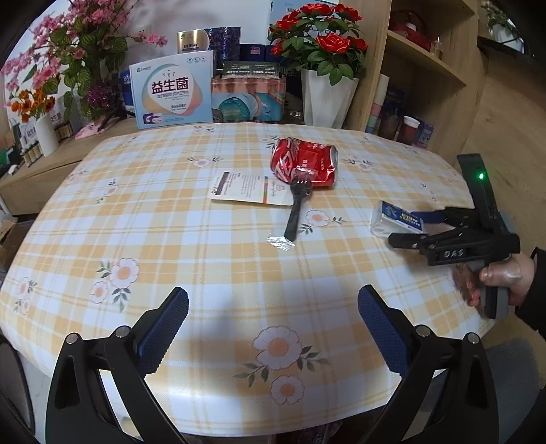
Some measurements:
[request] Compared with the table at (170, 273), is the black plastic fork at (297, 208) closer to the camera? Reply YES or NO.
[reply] NO
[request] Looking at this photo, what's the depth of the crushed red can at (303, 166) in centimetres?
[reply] Estimated at 30.4cm.
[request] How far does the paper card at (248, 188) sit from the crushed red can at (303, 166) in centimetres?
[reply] 9.2cm or so.
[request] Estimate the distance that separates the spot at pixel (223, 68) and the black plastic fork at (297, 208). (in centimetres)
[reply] It's about 60.0cm.
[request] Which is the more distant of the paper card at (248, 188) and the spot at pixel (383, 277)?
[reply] Probably the paper card at (248, 188).
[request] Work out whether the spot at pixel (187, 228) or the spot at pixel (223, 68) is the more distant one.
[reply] The spot at pixel (223, 68).
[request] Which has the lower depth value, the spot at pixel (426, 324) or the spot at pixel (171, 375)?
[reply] It's the spot at pixel (171, 375).
